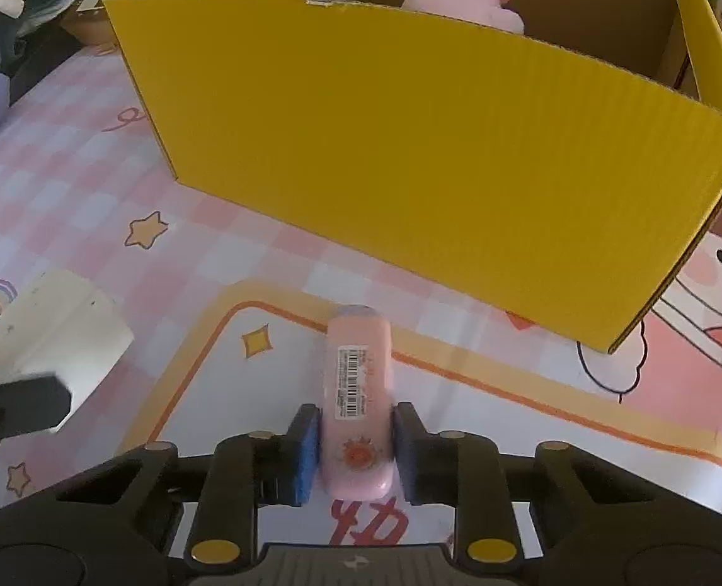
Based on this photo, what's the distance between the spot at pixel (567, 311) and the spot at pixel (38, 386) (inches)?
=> 7.5 in
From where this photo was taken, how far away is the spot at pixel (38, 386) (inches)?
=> 4.8 in
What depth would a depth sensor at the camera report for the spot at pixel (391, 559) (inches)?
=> 2.1 in
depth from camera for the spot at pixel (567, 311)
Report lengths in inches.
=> 6.7 in
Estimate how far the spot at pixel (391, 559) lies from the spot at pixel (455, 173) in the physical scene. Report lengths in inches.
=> 4.7 in
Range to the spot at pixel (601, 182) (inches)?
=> 4.7 in
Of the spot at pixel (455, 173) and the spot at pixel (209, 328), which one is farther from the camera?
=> The spot at pixel (209, 328)
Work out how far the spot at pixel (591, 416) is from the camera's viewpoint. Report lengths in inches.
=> 6.5 in
